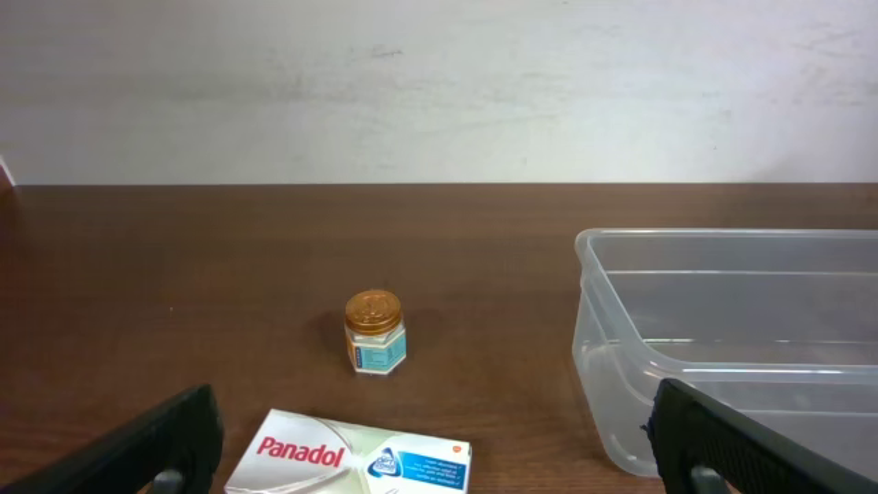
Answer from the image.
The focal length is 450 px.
Relative to the hand, does the box at (312, 454) fall on the left or right?
=> left
Relative to the hand, does the container at (733, 310) fall on the left or right?
=> right
Relative to the hand, does the jar at (373, 309) fall on the left or right?
=> left
Robot, how far up or down in your own frame do you need to shift to line up with the box at (312, 454)?
=> down by 0.132 m
Give the along-axis distance from the fingertip plane to the container at (733, 310).
=> approximately 0.226 m
Determine the axial distance between the fingertips and the box at (312, 454).
=> approximately 0.094 m
Along the approach direction, how far is the jar at (373, 309) past the fingertips?
=> approximately 0.188 m
